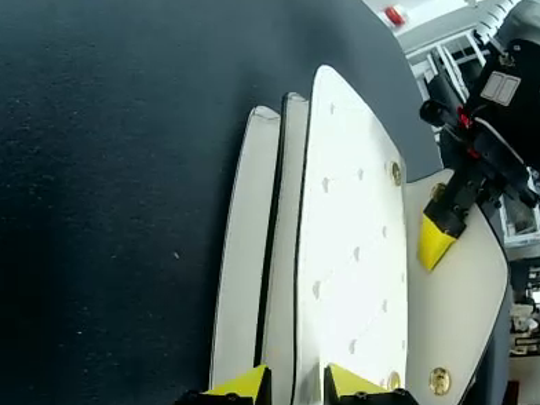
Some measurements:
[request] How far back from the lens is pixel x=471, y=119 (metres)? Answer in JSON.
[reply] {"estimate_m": 0.146}
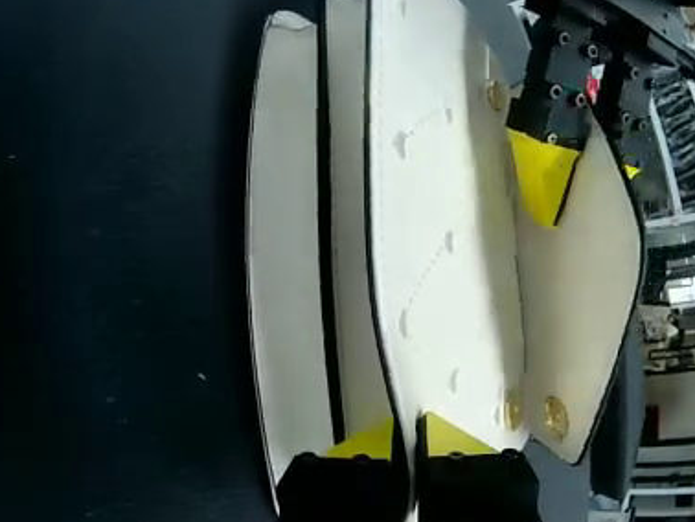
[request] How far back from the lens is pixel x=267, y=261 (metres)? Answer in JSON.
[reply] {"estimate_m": 0.131}
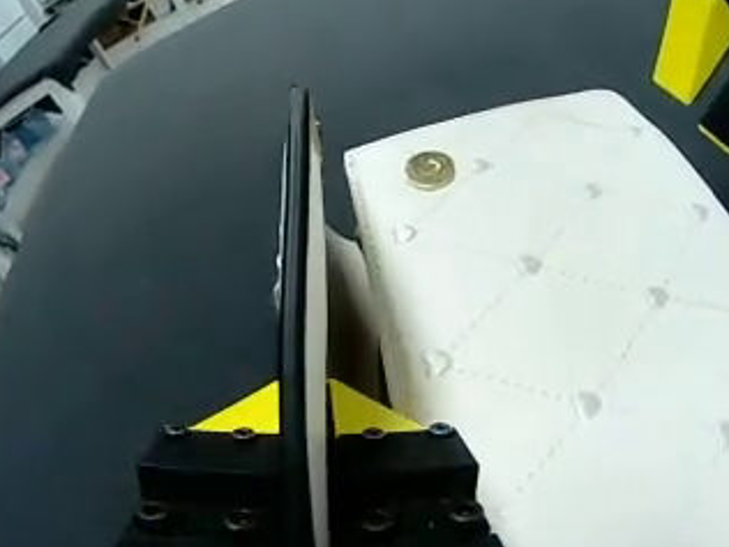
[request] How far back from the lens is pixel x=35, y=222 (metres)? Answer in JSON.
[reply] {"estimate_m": 0.432}
